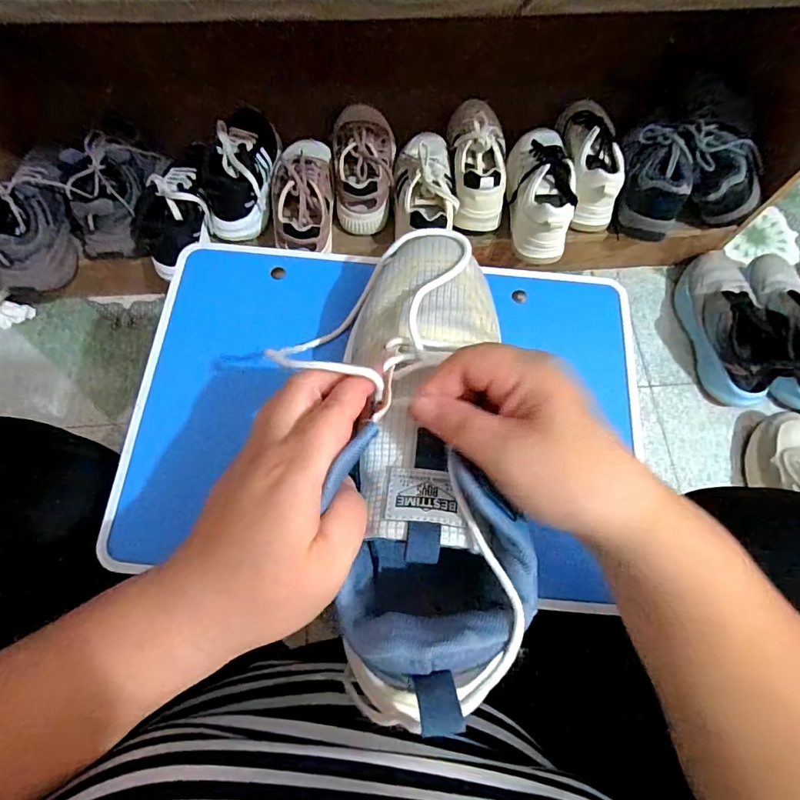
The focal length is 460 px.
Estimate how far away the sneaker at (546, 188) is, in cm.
74.7
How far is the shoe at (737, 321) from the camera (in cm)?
79.7
